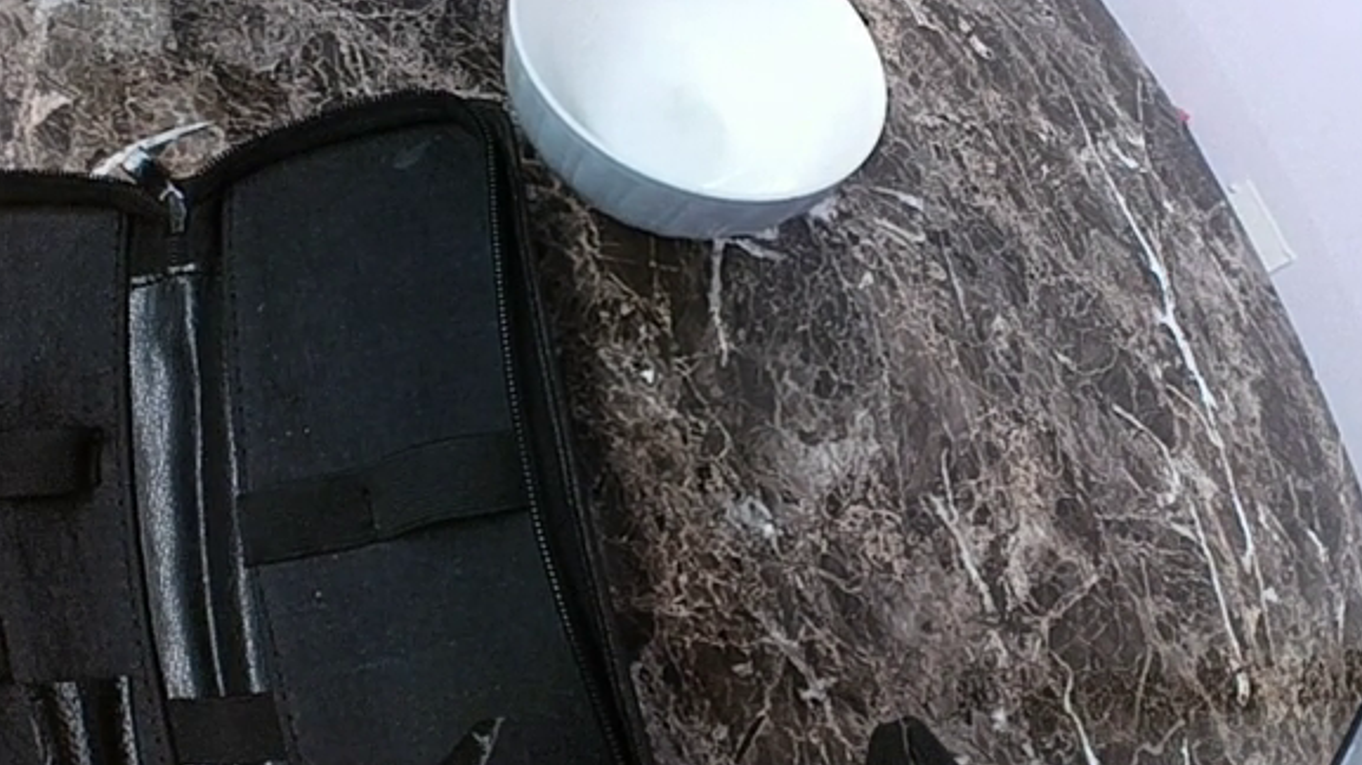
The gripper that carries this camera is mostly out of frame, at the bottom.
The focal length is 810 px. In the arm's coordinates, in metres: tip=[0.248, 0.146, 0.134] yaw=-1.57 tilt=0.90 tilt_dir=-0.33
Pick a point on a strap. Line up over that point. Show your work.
Strap: pixel (459, 478)
Spot straight below the gripper: (523, 706)
Error right in the image ≈ -0.024 m
Error up in the image ≈ 0.055 m
Image right, in the arm's axes = (cos(yaw), sin(yaw)) = (cos(-1.57), sin(-1.57)) = (0.001, -1.000)
Image up, in the arm's axes = (-sin(yaw), cos(yaw)) = (1.000, 0.001)
Move = error right × image right + error up × image up = -0.024 × (0.001, -1.000) + 0.055 × (1.000, 0.001) = (0.055, 0.024) m
Target = tip + move = (0.248, 0.146) + (0.055, 0.024) = (0.303, 0.170) m
Distance to move = √(0.055² + 0.024²) = 0.060 m
Lined up to begin with (within 0.02 m)? 0.060 ≥ 0.02, so no
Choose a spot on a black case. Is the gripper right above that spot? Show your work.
Black case: pixel (296, 664)
Spot straight below the gripper: (523, 706)
Error right in the image ≈ -0.061 m
Error up in the image ≈ 0.007 m
Image right, in the arm's axes = (cos(yaw), sin(yaw)) = (cos(-1.57), sin(-1.57)) = (0.001, -1.000)
Image up, in the arm's axes = (-sin(yaw), cos(yaw)) = (1.000, 0.001)
Move = error right × image right + error up × image up = -0.061 × (0.001, -1.000) + 0.007 × (1.000, 0.001) = (0.007, 0.061) m
Target = tip + move = (0.248, 0.146) + (0.007, 0.061) = (0.255, 0.207) m
Distance to move = √(0.007² + 0.061²) = 0.061 m
Lined up (within 0.02 m)? 0.061 ≥ 0.02, so no
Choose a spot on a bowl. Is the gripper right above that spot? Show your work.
Bowl: pixel (699, 81)
Spot straight below the gripper: (523, 706)
Error right in the image ≈ 0.042 m
Error up in the image ≈ 0.204 m
Image right, in the arm's axes = (cos(yaw), sin(yaw)) = (cos(-1.57), sin(-1.57)) = (0.001, -1.000)
Image up, in the arm's axes = (-sin(yaw), cos(yaw)) = (1.000, 0.001)
Move = error right × image right + error up × image up = 0.042 × (0.001, -1.000) + 0.204 × (1.000, 0.001) = (0.204, -0.042) m
Target = tip + move = (0.248, 0.146) + (0.204, -0.042) = (0.452, 0.104) m
Distance to move = √(0.204² + (-0.042)²) = 0.208 m
Lined up (within 0.02 m)? 0.208 ≥ 0.02, so no
